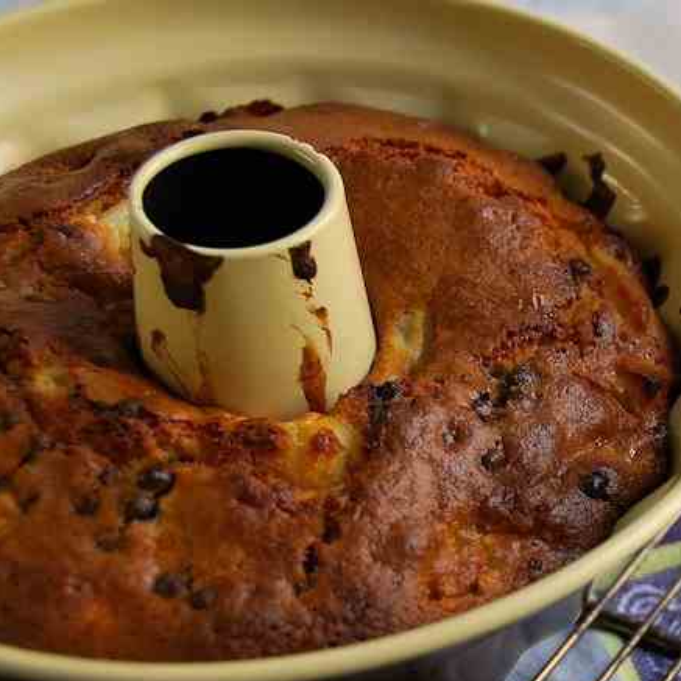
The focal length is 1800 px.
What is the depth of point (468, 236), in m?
0.476
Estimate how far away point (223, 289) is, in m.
0.426
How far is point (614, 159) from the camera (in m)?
0.517
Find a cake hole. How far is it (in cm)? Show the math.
Location: (228, 198)
Endpoints: (144, 203), (324, 192)
Span in the image = sqrt((324 - 144)^2 + (203 - 192)^2) = 180 px
Physical span ≈ 4.5 cm
Distance from the camera = focal length * physical span / span in the image = 1800 * 4.5 / 180 = 45.0 cm
